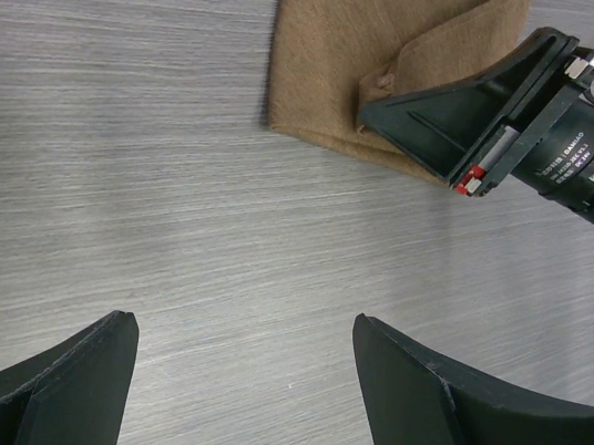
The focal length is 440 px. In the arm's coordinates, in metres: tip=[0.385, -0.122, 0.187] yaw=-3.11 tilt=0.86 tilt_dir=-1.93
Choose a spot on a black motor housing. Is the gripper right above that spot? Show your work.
Black motor housing: at (564, 143)
Going straight down, the gripper lands at: (146, 271)
Gap right in the picture ≈ 0.218 m
Gap up in the picture ≈ 0.082 m
Picture right, in the arm's axes = (cos(yaw), sin(yaw)) = (cos(-3.11), sin(-3.11)) = (-1.000, -0.032)
Picture up, in the arm's axes = (-sin(yaw), cos(yaw)) = (0.032, -1.000)
Move = gap right × picture right + gap up × picture up = 0.218 × (-1.000, -0.032) + 0.082 × (0.032, -1.000) = (-0.215, -0.089) m
Goal = tip + move = (0.385, -0.122) + (-0.215, -0.089) = (0.170, -0.211) m
Distance to move = √((-0.215)² + (-0.089)²) = 0.233 m
Lined up (within 0.02 m)? 0.233 ≥ 0.02, so no
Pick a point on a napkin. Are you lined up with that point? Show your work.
Napkin: at (319, 66)
Going straight down, the gripper lands at: (146, 271)
Gap right in the picture ≈ 0.130 m
Gap up in the picture ≈ 0.152 m
Picture right, in the arm's axes = (cos(yaw), sin(yaw)) = (cos(-3.11), sin(-3.11)) = (-1.000, -0.032)
Picture up, in the arm's axes = (-sin(yaw), cos(yaw)) = (0.032, -1.000)
Move = gap right × picture right + gap up × picture up = 0.130 × (-1.000, -0.032) + 0.152 × (0.032, -1.000) = (-0.125, -0.156) m
Goal = tip + move = (0.385, -0.122) + (-0.125, -0.156) = (0.260, -0.278) m
Distance to move = √((-0.125)² + (-0.156)²) = 0.200 m
Lined up (within 0.02 m)? 0.200 ≥ 0.02, so no
